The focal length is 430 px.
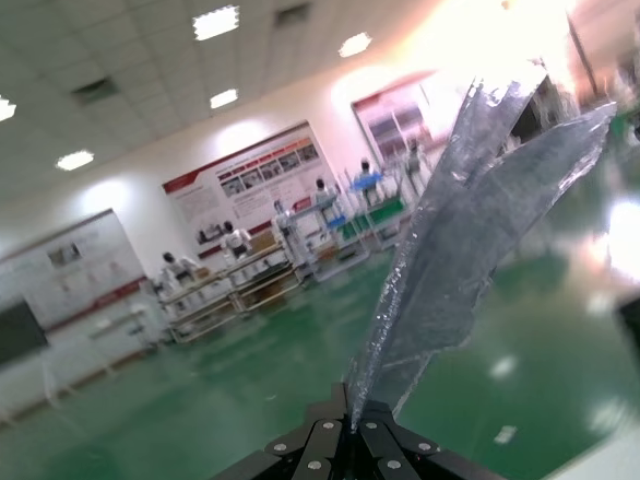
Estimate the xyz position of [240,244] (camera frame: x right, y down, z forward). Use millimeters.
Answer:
(-1374, 76, 7495)

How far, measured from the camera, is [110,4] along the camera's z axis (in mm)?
4073

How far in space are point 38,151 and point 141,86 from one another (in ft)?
6.257

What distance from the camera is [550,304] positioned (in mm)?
2876

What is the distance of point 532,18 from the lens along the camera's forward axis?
7612 mm

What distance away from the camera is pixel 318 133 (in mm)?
8171

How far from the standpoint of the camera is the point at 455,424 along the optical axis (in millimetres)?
2124

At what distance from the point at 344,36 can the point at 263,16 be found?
219.4 cm

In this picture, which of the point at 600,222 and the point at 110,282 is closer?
the point at 600,222

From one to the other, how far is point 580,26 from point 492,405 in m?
7.660

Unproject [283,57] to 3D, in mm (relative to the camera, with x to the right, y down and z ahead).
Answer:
(-600, -3002, 7040)

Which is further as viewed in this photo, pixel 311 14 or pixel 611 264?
pixel 311 14

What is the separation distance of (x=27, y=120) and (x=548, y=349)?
20.287 ft

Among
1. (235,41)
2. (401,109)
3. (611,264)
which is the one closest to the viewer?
(611,264)

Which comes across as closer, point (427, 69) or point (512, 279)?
point (512, 279)

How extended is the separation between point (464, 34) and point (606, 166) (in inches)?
166.84

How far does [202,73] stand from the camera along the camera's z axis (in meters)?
6.294

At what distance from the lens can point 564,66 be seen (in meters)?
7.481

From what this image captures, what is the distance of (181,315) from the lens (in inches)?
287.92

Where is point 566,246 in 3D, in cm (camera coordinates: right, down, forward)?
(219.4, 5.8, 374.9)

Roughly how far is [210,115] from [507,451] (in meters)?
7.563

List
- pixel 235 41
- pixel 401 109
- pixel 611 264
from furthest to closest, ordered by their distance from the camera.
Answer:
1. pixel 401 109
2. pixel 235 41
3. pixel 611 264

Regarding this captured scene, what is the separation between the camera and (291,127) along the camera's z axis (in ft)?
26.683
